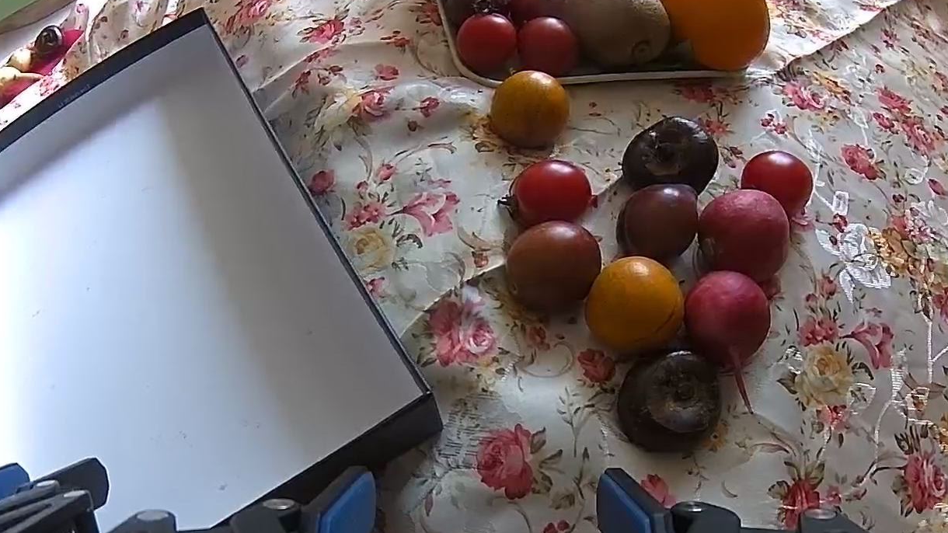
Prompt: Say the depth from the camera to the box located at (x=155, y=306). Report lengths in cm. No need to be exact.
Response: Its depth is about 25 cm.

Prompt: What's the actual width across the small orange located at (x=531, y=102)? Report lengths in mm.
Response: Looks like 37 mm.

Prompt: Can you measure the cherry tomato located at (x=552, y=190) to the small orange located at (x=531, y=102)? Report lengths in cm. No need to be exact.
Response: They're about 5 cm apart.

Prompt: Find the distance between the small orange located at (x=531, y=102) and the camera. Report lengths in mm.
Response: Close to 256 mm.

